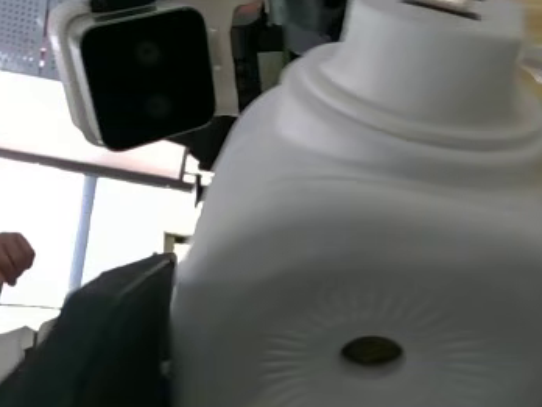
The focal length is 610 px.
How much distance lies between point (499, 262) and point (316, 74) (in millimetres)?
33

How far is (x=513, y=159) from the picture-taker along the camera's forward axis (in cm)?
7.4

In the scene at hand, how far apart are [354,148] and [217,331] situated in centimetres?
3.0

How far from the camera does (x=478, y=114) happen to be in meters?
0.073

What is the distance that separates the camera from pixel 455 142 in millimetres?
72

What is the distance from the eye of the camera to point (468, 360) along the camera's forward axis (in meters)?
0.082

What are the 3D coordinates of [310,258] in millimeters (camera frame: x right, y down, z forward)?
(5, 7, 73)

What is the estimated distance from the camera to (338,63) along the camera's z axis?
0.078 metres

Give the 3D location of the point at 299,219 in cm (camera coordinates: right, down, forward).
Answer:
(0.3, 0.2, 7.1)

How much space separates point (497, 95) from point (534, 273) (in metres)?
0.022

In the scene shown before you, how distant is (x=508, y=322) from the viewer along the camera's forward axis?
0.251ft

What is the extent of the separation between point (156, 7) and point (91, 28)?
0.022 m

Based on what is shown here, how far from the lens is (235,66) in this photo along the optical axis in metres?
0.204

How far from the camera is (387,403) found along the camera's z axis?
0.295 feet

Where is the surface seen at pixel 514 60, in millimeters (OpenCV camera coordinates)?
(29, -17, 71)

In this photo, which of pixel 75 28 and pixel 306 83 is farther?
pixel 75 28

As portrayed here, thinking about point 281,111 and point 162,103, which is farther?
point 162,103

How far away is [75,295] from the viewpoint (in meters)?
0.084

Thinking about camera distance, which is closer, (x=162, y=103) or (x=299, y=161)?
(x=299, y=161)

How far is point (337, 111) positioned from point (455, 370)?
0.131ft

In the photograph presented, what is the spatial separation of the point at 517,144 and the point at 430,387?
3.7 centimetres
